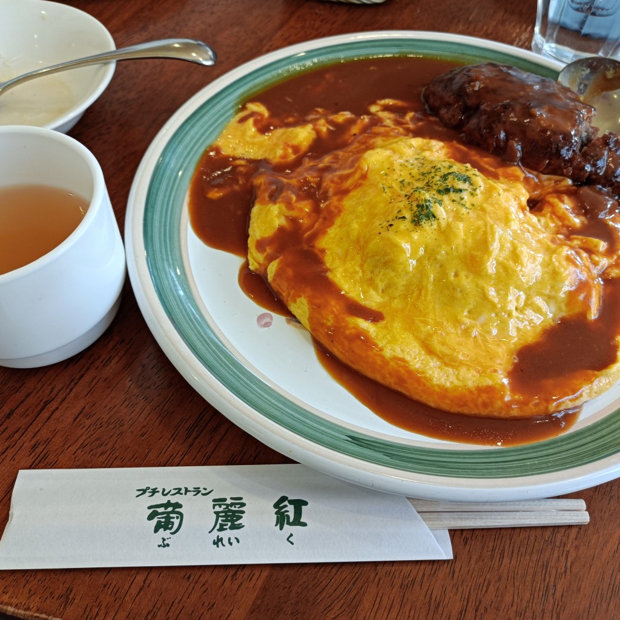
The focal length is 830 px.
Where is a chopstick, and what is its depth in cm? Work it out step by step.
Pixel: (500, 513)
Opposite edges: (418, 513), (587, 513)
Apparent size = 587 - 418 = 169 px
True size ≈ 6.0 cm
Depth = focal length · true size / apparent size = 830 · 6.0 / 169 = 29.5 cm
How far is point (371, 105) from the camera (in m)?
0.428
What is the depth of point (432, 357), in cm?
32.8
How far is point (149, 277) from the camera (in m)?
0.325
